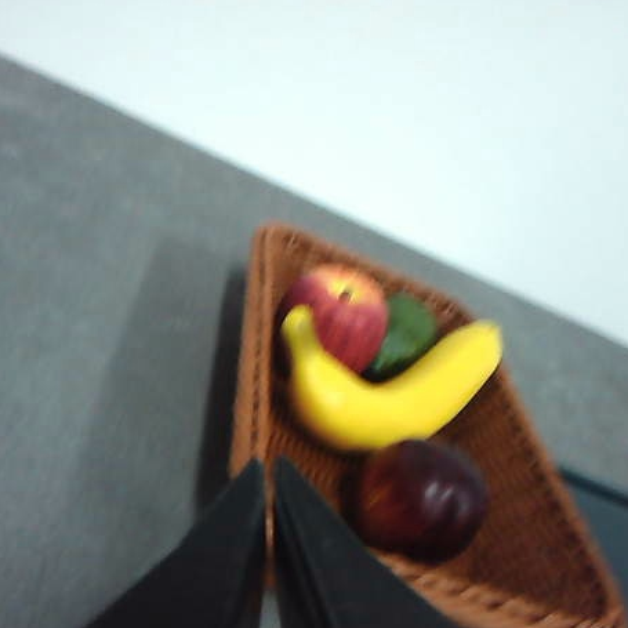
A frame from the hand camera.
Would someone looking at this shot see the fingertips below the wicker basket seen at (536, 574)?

No.

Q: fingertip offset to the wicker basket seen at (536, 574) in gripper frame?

Right by 13.5 centimetres, then down by 16.0 centimetres, then forward by 15.1 centimetres.

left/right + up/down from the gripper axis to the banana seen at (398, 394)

Right by 7.4 centimetres, then down by 9.4 centimetres.

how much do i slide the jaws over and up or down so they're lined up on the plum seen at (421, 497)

Right by 7.1 centimetres, then down by 11.0 centimetres.

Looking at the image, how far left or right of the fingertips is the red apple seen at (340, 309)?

Right by 4.1 centimetres.

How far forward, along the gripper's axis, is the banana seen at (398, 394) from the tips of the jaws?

22.4 centimetres.

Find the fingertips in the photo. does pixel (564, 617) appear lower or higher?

Lower.

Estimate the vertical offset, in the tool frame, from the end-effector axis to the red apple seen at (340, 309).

Down by 4.9 centimetres.

